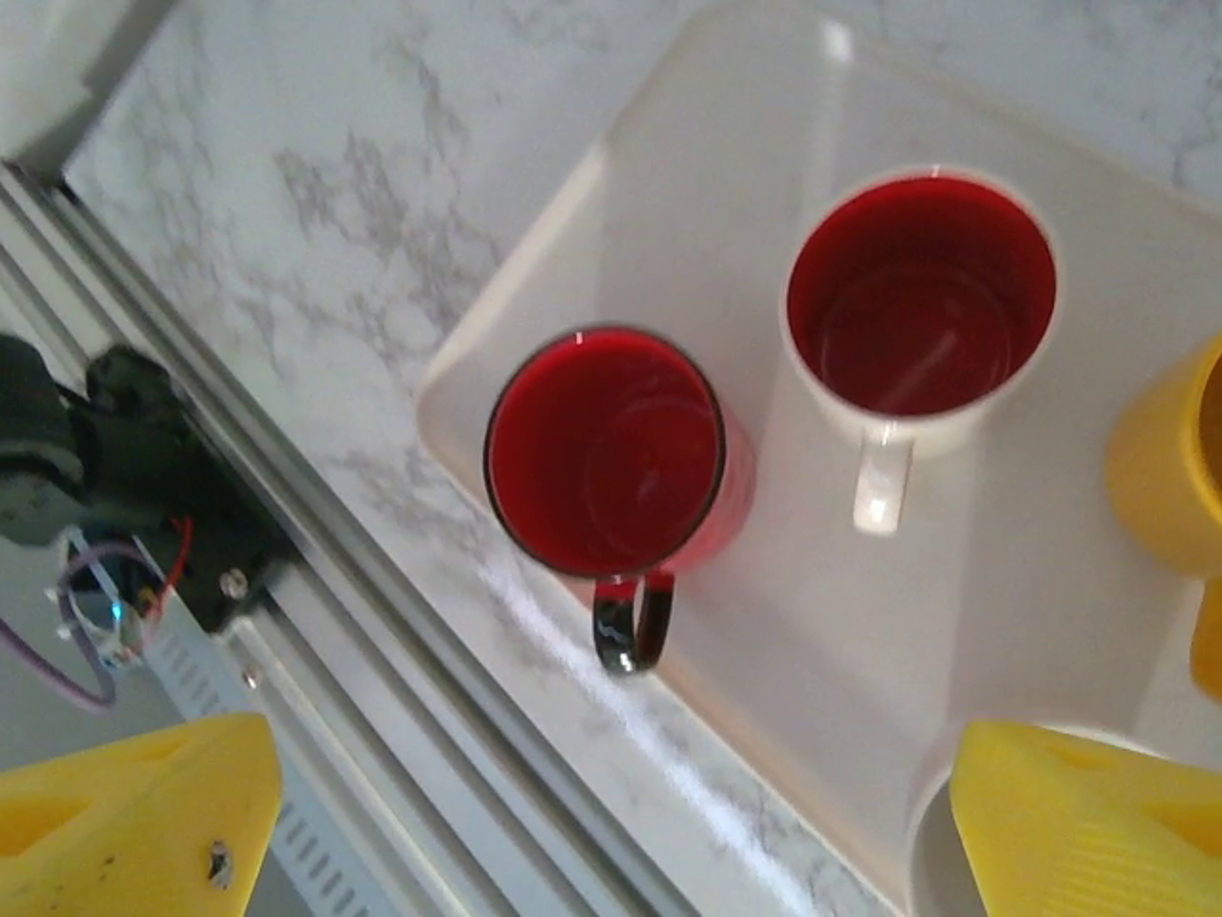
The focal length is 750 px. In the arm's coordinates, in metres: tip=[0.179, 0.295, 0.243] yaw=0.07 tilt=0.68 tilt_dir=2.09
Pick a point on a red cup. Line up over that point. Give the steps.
Red cup: at (608, 457)
Where the gripper would land: (801, 646)
Error right in the image ≈ -0.081 m
Error up in the image ≈ 0.081 m
Image right, in the arm's axes = (cos(yaw), sin(yaw)) = (cos(0.07), sin(0.07)) = (0.998, 0.070)
Image up, in the arm's axes = (-sin(yaw), cos(yaw)) = (-0.070, 0.998)
Move = error right × image right + error up × image up = -0.081 × (0.998, 0.070) + 0.081 × (-0.070, 0.998) = (-0.087, 0.075) m
New position = tip + move = (0.179, 0.295) + (-0.087, 0.075) = (0.092, 0.370) m
Distance to move = √((-0.087)² + 0.075²) = 0.115 m
Lined up already (within 0.02 m)? 0.115 ≥ 0.02, so no
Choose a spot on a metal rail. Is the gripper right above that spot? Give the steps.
Metal rail: at (285, 631)
Where the gripper would land: (801, 646)
Error right in the image ≈ -0.272 m
Error up in the image ≈ 0.000 m
Image right, in the arm's axes = (cos(yaw), sin(yaw)) = (cos(0.07), sin(0.07)) = (0.998, 0.070)
Image up, in the arm's axes = (-sin(yaw), cos(yaw)) = (-0.070, 0.998)
Move = error right × image right + error up × image up = -0.272 × (0.998, 0.070) + 0.000 × (-0.070, 0.998) = (-0.271, -0.019) m
New position = tip + move = (0.179, 0.295) + (-0.271, -0.019) = (-0.092, 0.276) m
Distance to move = √((-0.271)² + (-0.019)²) = 0.272 m
Lined up (within 0.02 m)? 0.272 ≥ 0.02, so no
